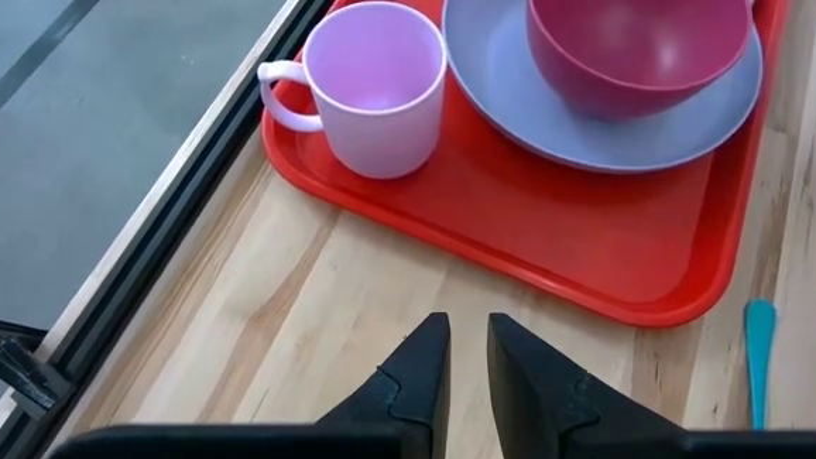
**Question:** How far forward, along the gripper's axis, is the cup near <370, 69> from the tips of the jaws, in centimeters? No need to be exact.
**Answer:** 25

**Question:** Current distance from fingertips to the teal-handled spoon near <760, 310>, in centimeters? No need to be exact.
**Answer:** 30

**Question:** lateral/vertical alignment correction for the cup near <370, 69>
In centimeters, please. No need to be exact. Use signs: + is right and down.
**Answer:** -5, -7

